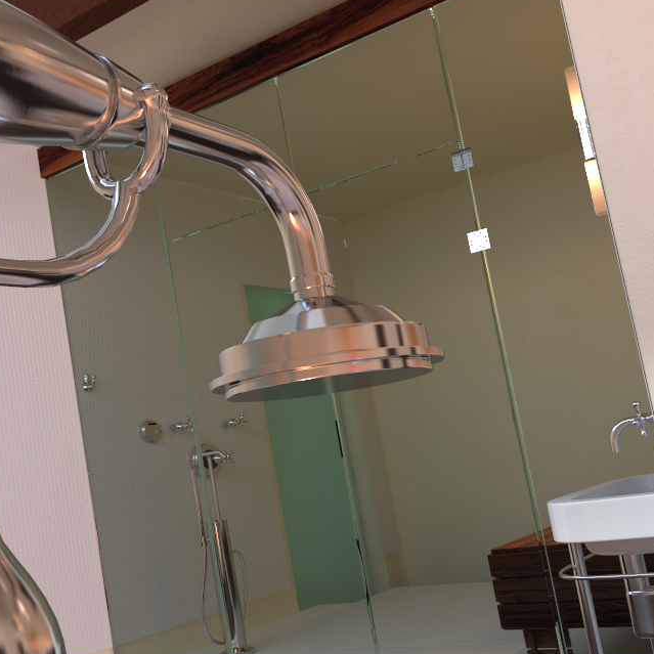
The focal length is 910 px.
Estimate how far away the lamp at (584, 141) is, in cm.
195.8
